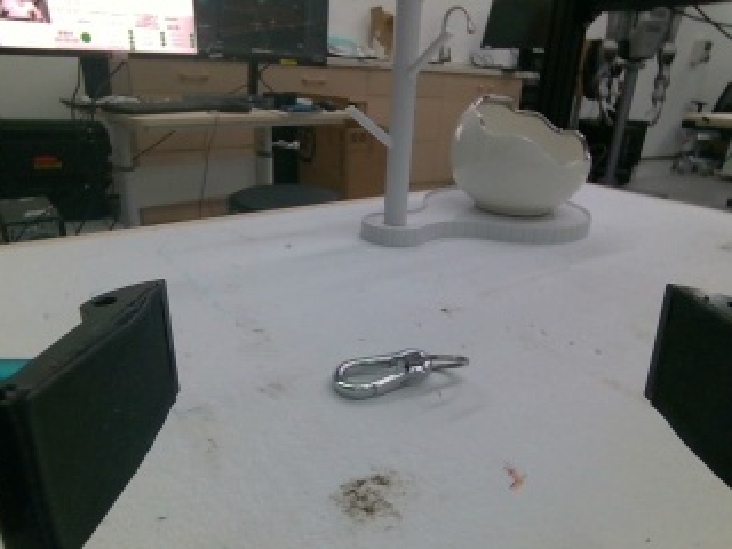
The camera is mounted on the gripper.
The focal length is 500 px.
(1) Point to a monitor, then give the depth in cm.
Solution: (145, 26), 153 cm
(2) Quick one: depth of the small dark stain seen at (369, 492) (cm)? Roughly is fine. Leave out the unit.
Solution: 16
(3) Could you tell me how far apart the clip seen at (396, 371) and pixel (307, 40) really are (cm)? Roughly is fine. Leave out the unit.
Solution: 178
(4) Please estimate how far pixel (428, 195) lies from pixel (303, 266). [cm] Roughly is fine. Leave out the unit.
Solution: 24
